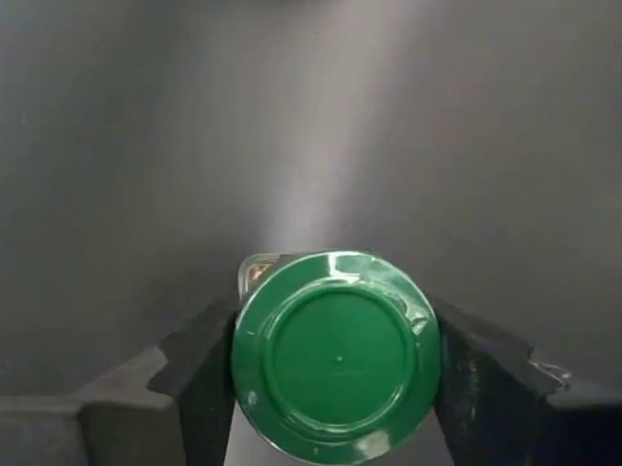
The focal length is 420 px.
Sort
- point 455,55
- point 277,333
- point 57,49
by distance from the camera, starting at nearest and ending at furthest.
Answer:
point 277,333, point 57,49, point 455,55

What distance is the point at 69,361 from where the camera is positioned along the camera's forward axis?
176 mm

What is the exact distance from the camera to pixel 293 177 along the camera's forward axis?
192mm

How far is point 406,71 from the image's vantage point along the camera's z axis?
0.202 metres

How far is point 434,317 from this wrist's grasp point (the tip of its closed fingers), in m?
0.029

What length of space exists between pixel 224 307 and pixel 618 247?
21.4 cm

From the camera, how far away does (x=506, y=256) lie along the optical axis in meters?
0.208

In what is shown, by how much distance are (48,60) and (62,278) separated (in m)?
0.095

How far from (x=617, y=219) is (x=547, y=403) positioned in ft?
0.668

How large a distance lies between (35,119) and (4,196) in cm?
3.5

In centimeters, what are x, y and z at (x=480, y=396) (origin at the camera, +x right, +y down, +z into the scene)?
(3.0, 2.9, 7.4)

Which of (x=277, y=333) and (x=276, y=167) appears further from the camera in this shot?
(x=276, y=167)

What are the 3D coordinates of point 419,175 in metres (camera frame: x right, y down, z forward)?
(0.051, -0.027, 0.202)

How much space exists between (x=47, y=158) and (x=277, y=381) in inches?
6.15

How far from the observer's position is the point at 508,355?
0.071 meters

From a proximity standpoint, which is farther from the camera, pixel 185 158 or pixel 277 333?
pixel 185 158

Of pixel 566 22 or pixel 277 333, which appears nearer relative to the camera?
pixel 277 333

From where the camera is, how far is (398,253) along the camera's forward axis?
0.655 ft

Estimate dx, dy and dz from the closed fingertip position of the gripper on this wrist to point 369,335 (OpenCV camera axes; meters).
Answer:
(0.006, 0.000, -0.027)

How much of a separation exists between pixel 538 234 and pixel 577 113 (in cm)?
6.5

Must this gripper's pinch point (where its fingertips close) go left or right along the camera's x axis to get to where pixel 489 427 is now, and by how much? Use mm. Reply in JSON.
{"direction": "right", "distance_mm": 25}

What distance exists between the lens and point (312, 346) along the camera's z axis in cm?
8.1

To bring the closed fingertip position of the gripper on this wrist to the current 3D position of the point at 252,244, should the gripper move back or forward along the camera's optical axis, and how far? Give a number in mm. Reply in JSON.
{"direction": "forward", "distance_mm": 79}

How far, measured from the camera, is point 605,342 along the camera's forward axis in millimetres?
215

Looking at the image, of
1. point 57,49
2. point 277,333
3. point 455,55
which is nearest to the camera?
point 277,333

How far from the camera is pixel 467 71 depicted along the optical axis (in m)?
0.206

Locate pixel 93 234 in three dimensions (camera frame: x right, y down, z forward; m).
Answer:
(-0.095, 0.001, 0.178)
